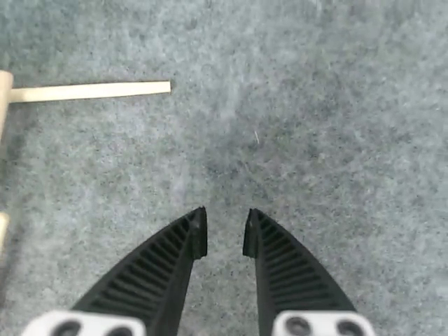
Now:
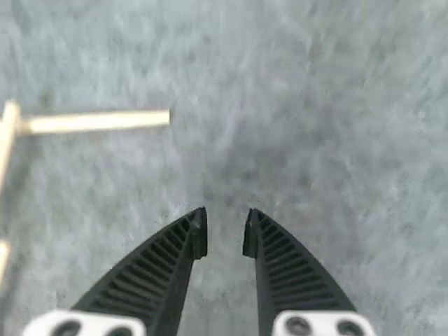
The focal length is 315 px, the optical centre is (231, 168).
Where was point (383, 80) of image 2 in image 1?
[397, 48]
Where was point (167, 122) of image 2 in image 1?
[168, 92]
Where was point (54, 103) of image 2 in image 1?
[50, 71]
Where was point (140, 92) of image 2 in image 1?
[139, 59]
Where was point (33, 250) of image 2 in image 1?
[32, 221]
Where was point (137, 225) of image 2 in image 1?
[138, 198]
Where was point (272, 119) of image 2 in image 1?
[278, 89]
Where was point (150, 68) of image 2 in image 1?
[150, 33]
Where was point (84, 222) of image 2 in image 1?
[83, 194]
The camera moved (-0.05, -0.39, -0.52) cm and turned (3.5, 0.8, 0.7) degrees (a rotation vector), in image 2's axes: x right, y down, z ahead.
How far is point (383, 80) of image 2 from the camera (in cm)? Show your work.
Match in image 1: (397, 48)
Lens distortion: small
Without the rotation = (397, 48) rotated by (-3.5, -0.8, -0.7) degrees = (387, 68)
Parallax in y = 68 - 80 = -12 px
Pixels from centre = 68 - 168 = -100 px
Depth = (focal length · move down - pixels from centre · move ahead) / parallax = (315 · (-0.39) - (-100) · (-0.52)) / (-12) = (-122.85 - 52) / (-12) = -174.85 / (-12) = 14.6 cm
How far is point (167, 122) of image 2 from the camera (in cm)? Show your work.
Match in image 1: (168, 92)
Lens distortion: small
Without the rotation = (168, 92) rotated by (-3.5, -0.8, -0.7) degrees = (163, 113)
Parallax in y = 113 - 122 = -9 px, too small to triangulate
Depth by eye ≈ 14.9 cm
